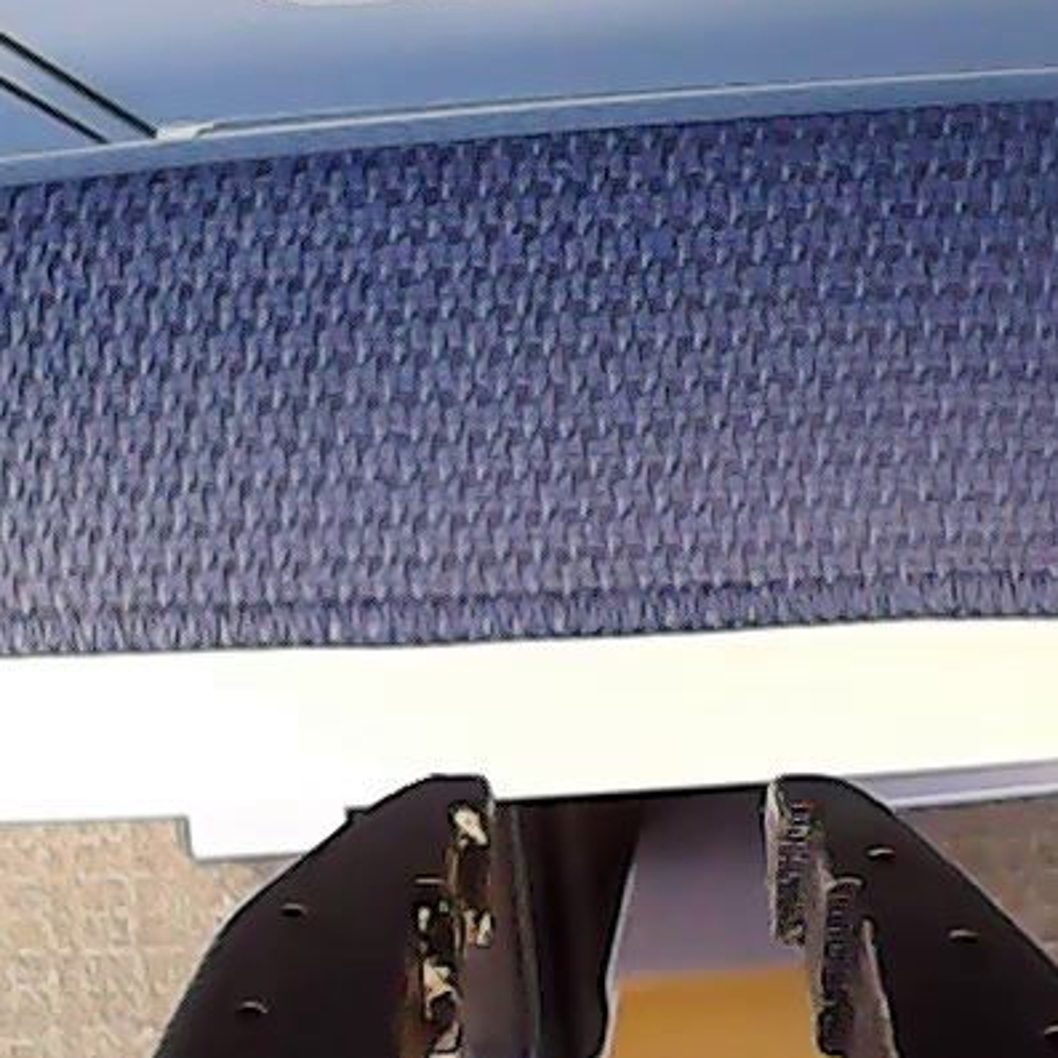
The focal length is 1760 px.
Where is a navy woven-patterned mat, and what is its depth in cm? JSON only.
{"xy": [555, 371], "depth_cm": 27.6}
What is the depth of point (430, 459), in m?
0.278
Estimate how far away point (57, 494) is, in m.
0.282
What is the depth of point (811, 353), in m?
0.274
